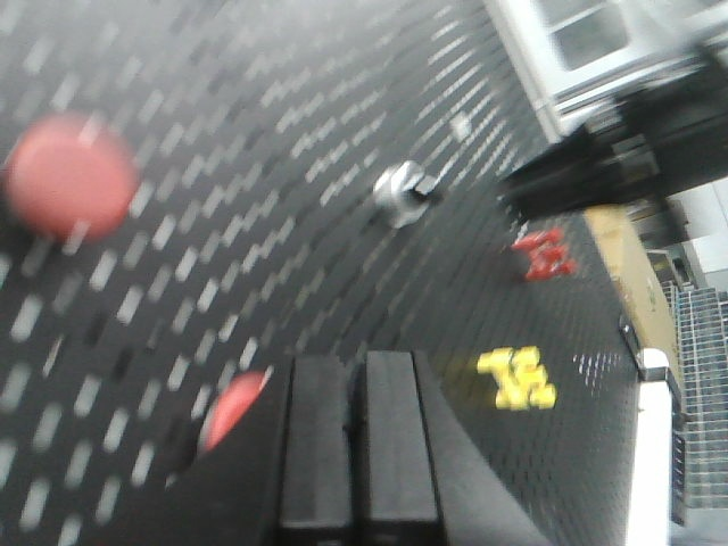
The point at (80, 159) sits 0.182 metres from the camera.
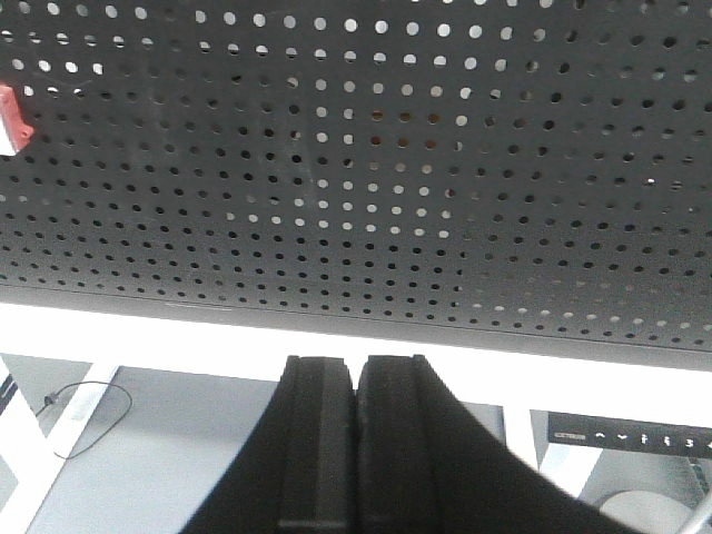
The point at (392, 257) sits 0.378 metres from the camera.
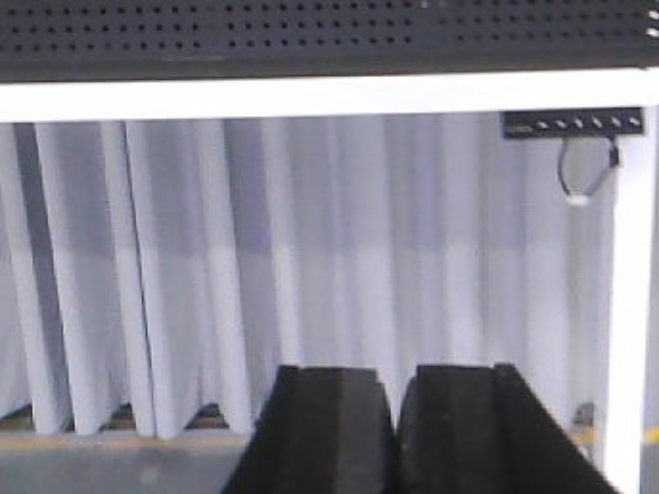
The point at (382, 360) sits 1.691 metres from the camera.
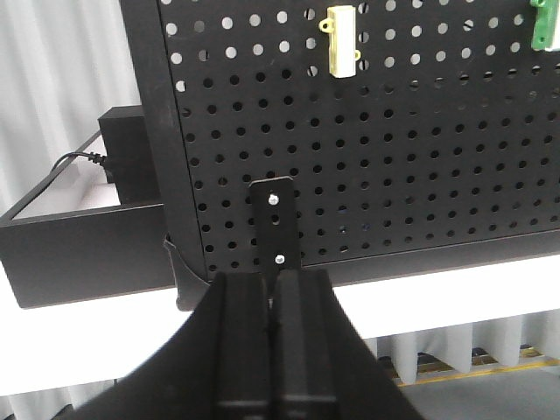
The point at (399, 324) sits 0.304 metres from the camera.
